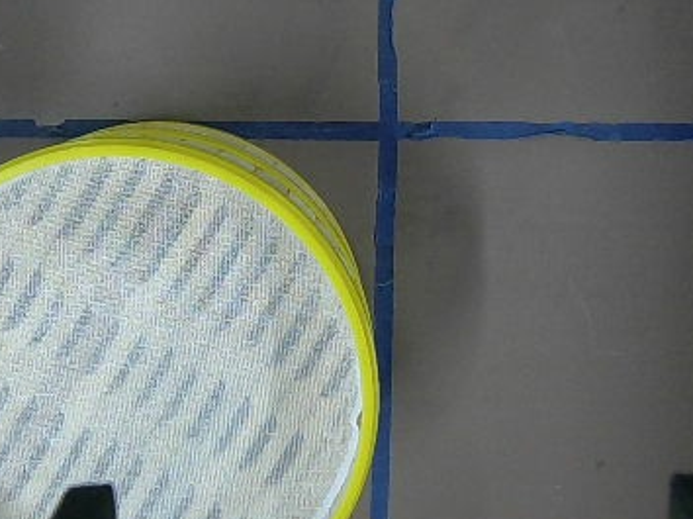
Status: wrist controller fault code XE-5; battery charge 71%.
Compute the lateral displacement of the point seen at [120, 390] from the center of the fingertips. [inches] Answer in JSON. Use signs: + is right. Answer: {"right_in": -4}
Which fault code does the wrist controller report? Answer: XE-5
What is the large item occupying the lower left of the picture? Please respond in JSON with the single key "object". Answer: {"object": "round object with a yellow rim and a pale, blue-marked woven-looking top"}
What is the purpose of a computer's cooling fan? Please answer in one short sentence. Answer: A cooling fan moves air through the computer to carry heat away from its components.
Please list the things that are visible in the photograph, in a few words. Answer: Round yellow-rimmed object, blue tape, grey surface, dark gripper tips
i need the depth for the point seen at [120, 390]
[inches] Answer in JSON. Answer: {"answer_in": 17}
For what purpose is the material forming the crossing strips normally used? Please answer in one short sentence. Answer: Adhesive masking tape is normally used to mark out or mask off areas of a surface.
